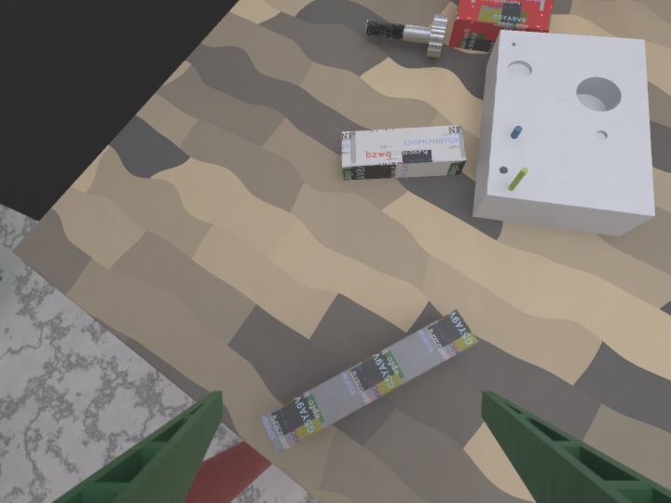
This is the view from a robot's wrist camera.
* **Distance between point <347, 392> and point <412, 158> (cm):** 21 centimetres
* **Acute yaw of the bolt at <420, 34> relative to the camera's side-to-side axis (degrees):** 15 degrees
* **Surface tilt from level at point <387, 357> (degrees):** 0 degrees
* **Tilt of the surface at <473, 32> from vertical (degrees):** 0 degrees
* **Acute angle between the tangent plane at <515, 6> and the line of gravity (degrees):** 90 degrees
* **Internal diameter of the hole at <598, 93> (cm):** 4 centimetres
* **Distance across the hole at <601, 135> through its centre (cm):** 1 centimetre
